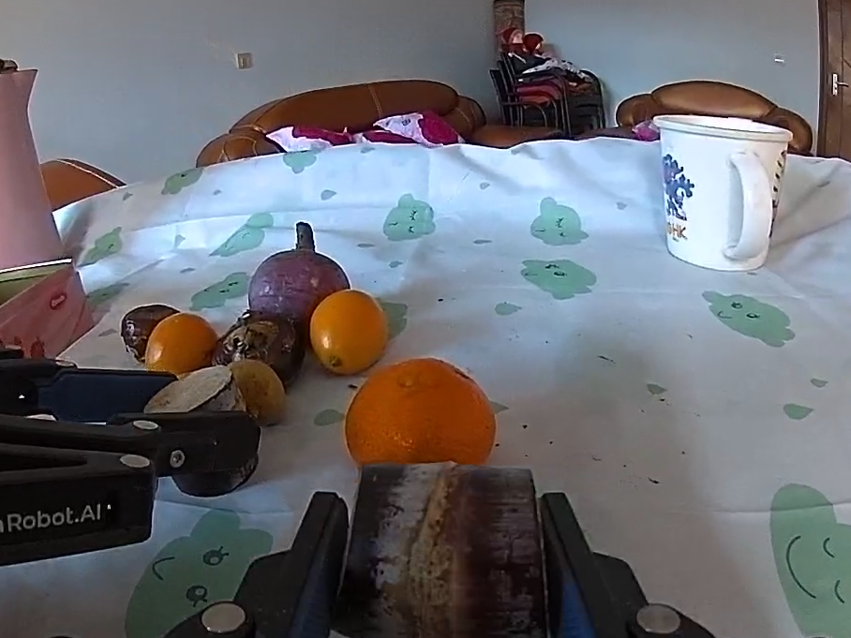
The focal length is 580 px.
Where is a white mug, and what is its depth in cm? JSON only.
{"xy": [722, 164], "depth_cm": 30.9}
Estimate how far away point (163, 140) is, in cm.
246.6
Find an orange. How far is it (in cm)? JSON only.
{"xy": [420, 409], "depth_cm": 17.3}
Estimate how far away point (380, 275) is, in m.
0.365
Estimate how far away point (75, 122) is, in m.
2.086
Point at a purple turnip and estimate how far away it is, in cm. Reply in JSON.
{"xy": [290, 283], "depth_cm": 26.7}
